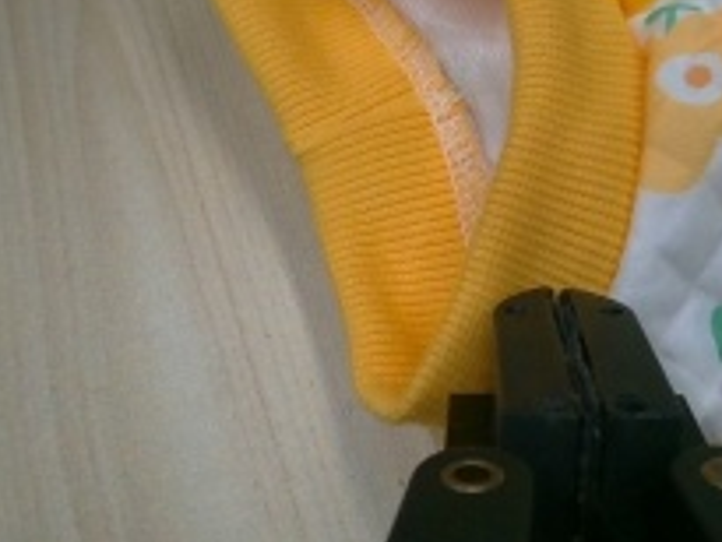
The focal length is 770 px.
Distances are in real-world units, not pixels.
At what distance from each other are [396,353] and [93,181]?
0.292 ft

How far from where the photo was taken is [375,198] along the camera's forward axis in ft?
0.373

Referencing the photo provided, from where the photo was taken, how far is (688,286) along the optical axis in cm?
10.0

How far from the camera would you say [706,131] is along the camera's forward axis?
0.100 meters

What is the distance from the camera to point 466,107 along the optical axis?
12.1 centimetres

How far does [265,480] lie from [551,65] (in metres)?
0.081

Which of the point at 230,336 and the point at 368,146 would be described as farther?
the point at 230,336

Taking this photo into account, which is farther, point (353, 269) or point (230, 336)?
point (230, 336)

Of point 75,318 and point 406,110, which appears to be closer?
point 406,110

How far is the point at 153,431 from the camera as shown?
5.50 inches

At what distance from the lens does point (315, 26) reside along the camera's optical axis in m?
0.130

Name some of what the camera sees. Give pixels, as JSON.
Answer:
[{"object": "ribbed yellow band", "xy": [523, 181]}]

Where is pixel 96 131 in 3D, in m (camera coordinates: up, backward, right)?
(0.028, -0.169, -0.053)

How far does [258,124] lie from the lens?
0.525ft

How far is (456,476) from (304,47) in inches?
3.21

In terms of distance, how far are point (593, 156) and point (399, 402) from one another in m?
0.042

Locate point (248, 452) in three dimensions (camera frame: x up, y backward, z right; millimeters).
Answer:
(-31, -134, -19)

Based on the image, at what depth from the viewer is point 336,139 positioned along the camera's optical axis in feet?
0.386
